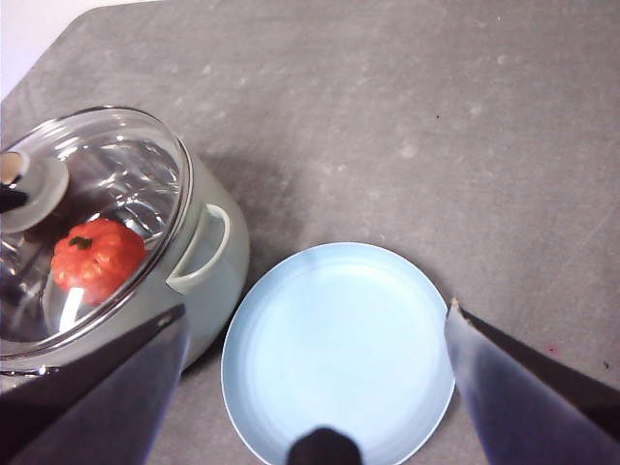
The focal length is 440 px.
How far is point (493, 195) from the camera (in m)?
0.422
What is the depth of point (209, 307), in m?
0.372
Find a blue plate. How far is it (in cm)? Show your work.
Pixel: (334, 344)
Opposite edges: (338, 243), (338, 430)
Size in the image = 430 − 243 = 187 px
True size ≈ 16.1 cm
Depth = focal length × true size ÷ size in the image = 440 × 16.1 ÷ 187 = 37.9 cm
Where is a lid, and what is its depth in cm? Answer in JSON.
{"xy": [95, 181], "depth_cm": 44.8}
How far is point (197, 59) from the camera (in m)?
0.697
